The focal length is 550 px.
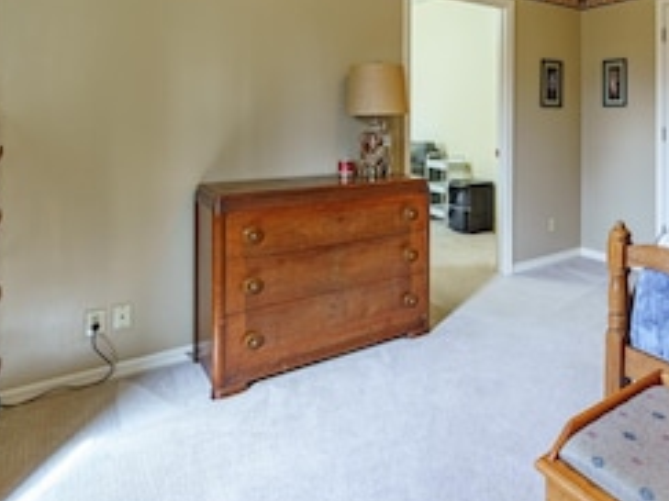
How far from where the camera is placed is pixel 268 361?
9.38 ft

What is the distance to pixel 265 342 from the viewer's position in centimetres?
283

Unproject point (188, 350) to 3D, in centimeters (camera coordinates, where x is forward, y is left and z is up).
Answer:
(327, 61, -42)

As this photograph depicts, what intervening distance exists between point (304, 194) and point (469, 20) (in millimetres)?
3757

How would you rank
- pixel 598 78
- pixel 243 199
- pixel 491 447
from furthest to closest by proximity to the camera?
1. pixel 598 78
2. pixel 243 199
3. pixel 491 447

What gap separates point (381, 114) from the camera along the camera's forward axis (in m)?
3.01

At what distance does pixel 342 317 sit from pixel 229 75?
1.36m

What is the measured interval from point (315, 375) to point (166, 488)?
30.7 inches

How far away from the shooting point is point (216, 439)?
2.51 meters

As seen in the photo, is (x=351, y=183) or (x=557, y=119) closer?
(x=351, y=183)

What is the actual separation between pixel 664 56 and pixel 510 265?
6.32 ft

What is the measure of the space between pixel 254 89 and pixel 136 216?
2.63 feet

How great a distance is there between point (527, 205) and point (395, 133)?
126 cm

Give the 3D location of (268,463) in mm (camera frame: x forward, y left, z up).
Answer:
(2306, 148, -686)

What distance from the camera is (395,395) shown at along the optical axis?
262 cm

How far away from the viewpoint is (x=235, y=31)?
297cm

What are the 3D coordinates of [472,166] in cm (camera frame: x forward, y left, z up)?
(591, -155, 93)

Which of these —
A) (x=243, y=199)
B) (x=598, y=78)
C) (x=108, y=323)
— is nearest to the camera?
(x=243, y=199)

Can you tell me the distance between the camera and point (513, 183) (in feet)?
12.8

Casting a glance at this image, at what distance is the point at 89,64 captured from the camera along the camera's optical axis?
2799 mm

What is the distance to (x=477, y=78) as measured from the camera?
18.0 feet

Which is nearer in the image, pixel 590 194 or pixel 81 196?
pixel 81 196

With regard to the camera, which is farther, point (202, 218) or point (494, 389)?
point (202, 218)
